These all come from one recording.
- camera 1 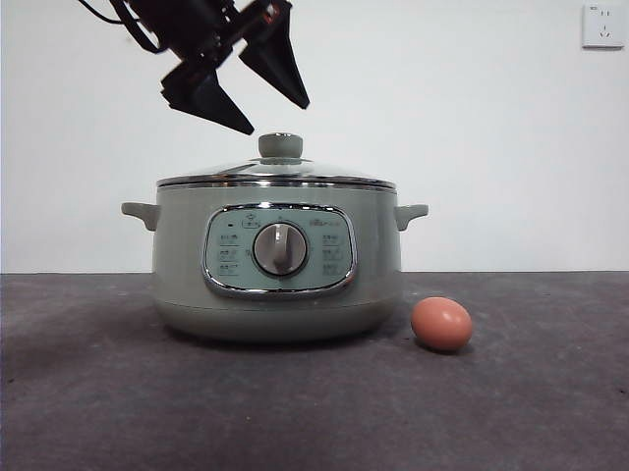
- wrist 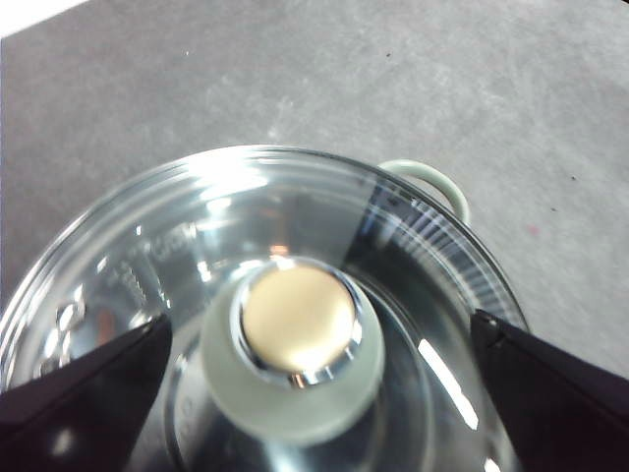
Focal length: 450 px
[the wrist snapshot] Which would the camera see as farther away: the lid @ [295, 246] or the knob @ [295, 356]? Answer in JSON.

{"value": "lid"}

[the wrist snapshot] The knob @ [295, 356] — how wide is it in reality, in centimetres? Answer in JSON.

{"value_cm": 7}

